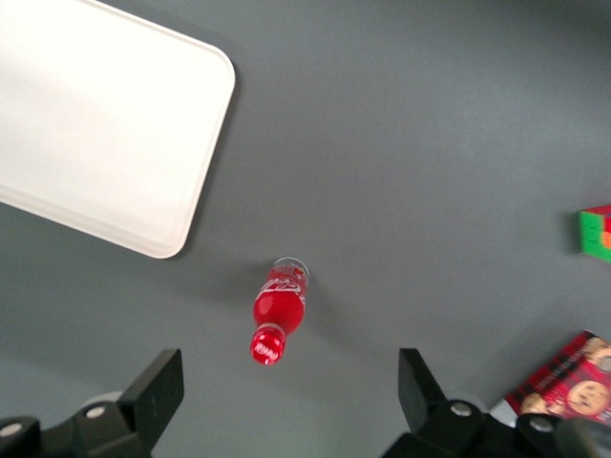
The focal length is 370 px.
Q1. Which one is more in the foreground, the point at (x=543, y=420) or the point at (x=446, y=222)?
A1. The point at (x=543, y=420)

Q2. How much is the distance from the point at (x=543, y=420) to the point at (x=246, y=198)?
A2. Approximately 41.1 cm

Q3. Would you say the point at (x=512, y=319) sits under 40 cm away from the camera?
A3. No

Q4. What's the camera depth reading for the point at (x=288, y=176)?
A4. Approximately 45.9 cm

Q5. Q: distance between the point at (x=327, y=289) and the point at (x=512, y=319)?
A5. Approximately 25.3 cm

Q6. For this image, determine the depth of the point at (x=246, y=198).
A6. Approximately 46.6 cm

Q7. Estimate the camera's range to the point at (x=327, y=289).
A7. Approximately 48.9 cm

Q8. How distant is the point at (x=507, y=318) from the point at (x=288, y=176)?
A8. Approximately 34.9 cm

